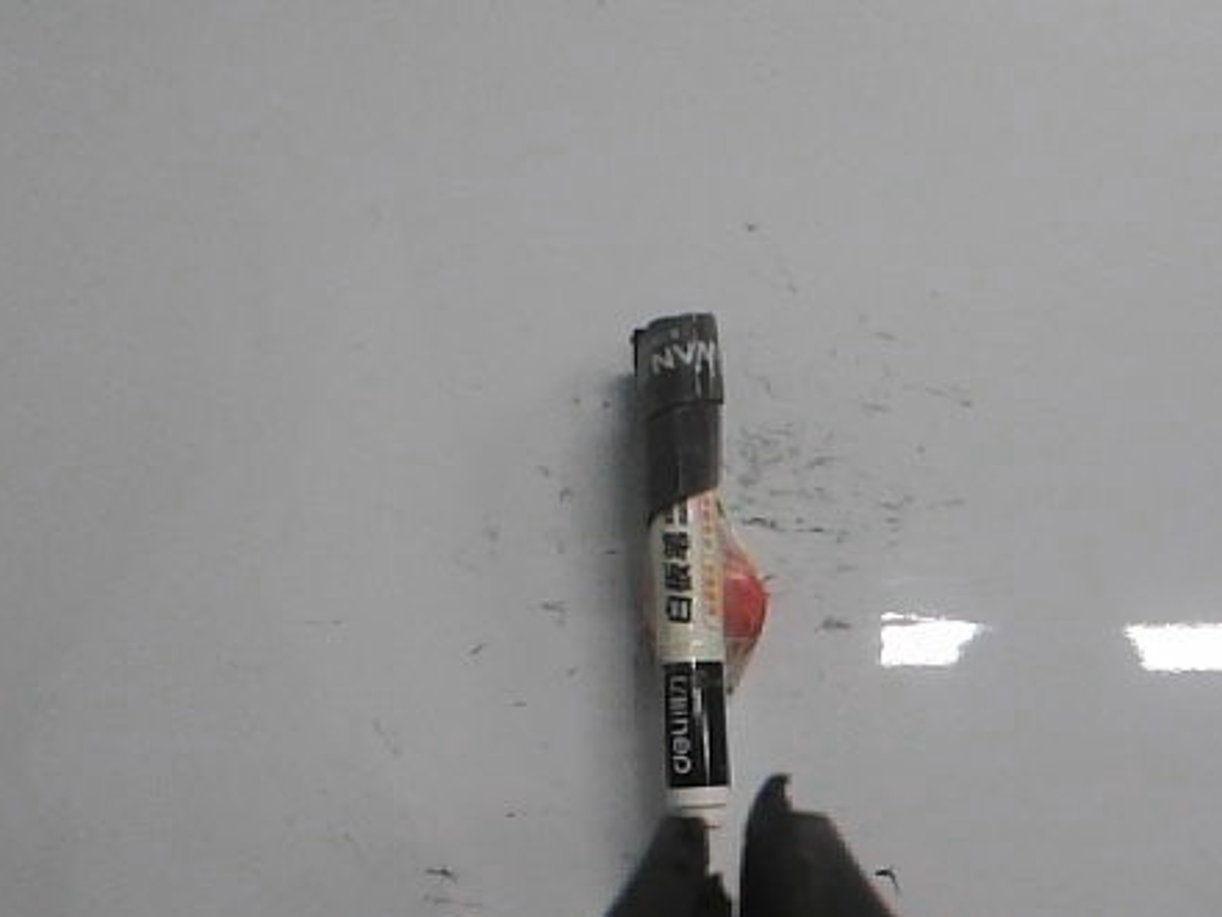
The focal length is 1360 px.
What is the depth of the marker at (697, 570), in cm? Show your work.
True span ≈ 1.6 cm
Endpoints: (652, 573), (724, 569)
Span in pixels = √((724 - 652)² + (573 - 569)²) = 72 px
Distance = focal length × true span / span in pixels = 1360 × 1.6 / 72 = 30.2 cm
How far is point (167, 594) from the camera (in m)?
0.332
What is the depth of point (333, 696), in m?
0.330
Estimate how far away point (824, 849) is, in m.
0.112
